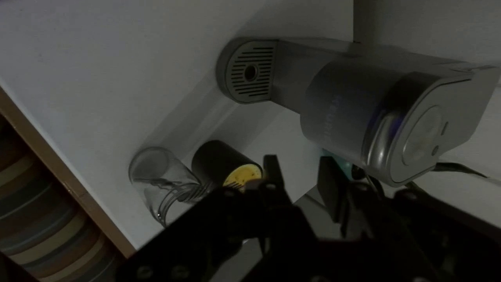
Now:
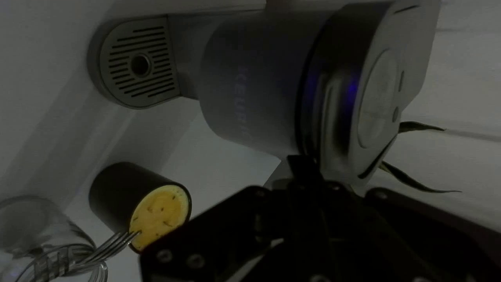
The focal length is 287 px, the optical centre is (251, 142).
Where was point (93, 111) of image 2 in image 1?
[211, 98]
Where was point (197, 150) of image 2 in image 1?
[269, 144]
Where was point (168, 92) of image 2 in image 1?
[263, 95]
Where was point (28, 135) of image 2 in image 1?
[171, 107]
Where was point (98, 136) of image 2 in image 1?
[209, 117]
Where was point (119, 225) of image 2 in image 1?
[212, 183]
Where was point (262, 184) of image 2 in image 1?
[311, 185]
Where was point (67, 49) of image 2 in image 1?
[208, 54]
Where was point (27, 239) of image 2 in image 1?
[157, 175]
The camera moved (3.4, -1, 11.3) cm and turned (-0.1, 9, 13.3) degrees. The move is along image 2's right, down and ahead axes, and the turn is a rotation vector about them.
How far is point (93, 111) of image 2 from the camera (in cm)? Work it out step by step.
Match in image 1: (211, 98)
Lens distortion: small
Corrected for the turn = (211, 98) rotated by (0.1, -9, -13.3) degrees = (154, 112)
Disparity in x = 154 − 93 = 61 px
Pixels from centre = 154 − 251 = -97 px
Depth = (focal length × move right − pixels from centre × move ahead) / disparity = (287 × 3.4 − (-97) × 11.3) / 61 = (975.8 − (-1096.1)) / 61 = 2071.9 / 61 = 34.0 cm
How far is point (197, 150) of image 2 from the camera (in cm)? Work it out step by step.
Match in image 1: (269, 144)
Lens distortion: small
Corrected for the turn = (269, 144) rotated by (0.1, -9, -13.3) degrees = (224, 145)
Disparity in x = 224 − 197 = 27 px
Pixels from centre = 224 − 251 = -27 px
Depth = (focal length × move right − pixels from centre × move ahead) / disparity = (287 × 3.4 − (-27) × 11.3) / 27 = (975.8 − (-305.1)) / 27 = 1280.9 / 27 = 47.4 cm
